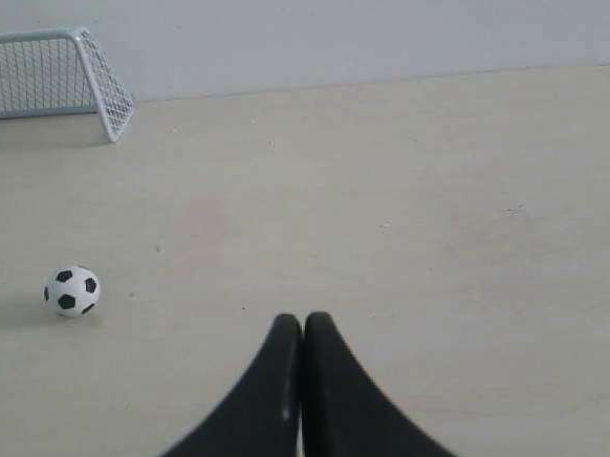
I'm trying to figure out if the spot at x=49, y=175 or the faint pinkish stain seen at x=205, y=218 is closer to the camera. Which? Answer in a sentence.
From the camera's viewpoint, the closer of the spot at x=49, y=175 and the faint pinkish stain seen at x=205, y=218 is the faint pinkish stain seen at x=205, y=218.
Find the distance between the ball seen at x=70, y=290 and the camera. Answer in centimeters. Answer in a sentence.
From the lens, the ball seen at x=70, y=290 is about 35.4 centimeters away.
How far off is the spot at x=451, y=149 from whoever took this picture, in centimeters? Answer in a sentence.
In camera coordinates, the spot at x=451, y=149 has a depth of 51.9 centimeters.
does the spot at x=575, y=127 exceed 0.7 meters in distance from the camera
No
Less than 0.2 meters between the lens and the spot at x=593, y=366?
No
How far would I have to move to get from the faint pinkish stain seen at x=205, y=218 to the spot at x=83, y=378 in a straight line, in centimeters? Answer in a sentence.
The distance of the faint pinkish stain seen at x=205, y=218 from the spot at x=83, y=378 is about 17.1 centimeters.
